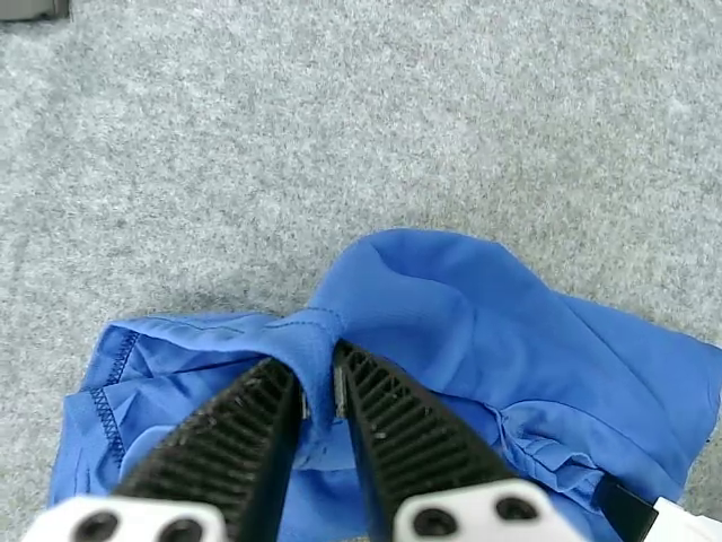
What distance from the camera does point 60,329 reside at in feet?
0.864

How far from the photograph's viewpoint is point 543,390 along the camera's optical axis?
0.810 ft

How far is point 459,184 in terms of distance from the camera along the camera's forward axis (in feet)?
0.967

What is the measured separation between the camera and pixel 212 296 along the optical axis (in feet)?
0.902

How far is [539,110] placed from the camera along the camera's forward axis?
0.989 feet

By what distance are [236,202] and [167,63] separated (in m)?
0.080

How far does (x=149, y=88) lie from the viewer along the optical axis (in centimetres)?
26.9

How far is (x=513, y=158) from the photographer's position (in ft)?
0.982

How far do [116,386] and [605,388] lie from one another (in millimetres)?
228

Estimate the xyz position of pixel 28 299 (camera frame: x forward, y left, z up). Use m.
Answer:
(0.261, 0.162, -0.018)

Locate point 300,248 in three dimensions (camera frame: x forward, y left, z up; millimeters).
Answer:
(282, 26, 8)

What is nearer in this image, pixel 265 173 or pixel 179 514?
pixel 179 514

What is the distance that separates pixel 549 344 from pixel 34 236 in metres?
0.263

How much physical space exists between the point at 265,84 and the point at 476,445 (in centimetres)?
23.8

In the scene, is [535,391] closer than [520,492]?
No

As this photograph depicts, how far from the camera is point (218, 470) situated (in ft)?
0.281

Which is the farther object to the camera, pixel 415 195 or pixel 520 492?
pixel 415 195
